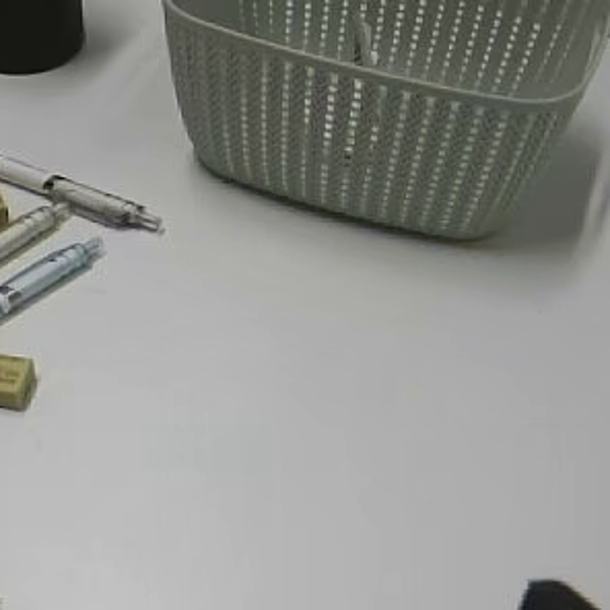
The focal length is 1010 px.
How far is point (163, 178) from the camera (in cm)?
53.3
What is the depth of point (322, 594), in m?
0.38
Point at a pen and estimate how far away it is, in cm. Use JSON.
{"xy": [31, 283], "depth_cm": 46.7}
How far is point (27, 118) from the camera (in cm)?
55.7
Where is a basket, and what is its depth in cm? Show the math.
Location: (411, 114)
Edges: (184, 119), (567, 119)
Size in pixels = 567 - 184 = 383 px
Real size ≈ 18.6 cm
Depth = focal length × real size / size in pixels = 1010 × 18.6 / 383 = 49.0 cm
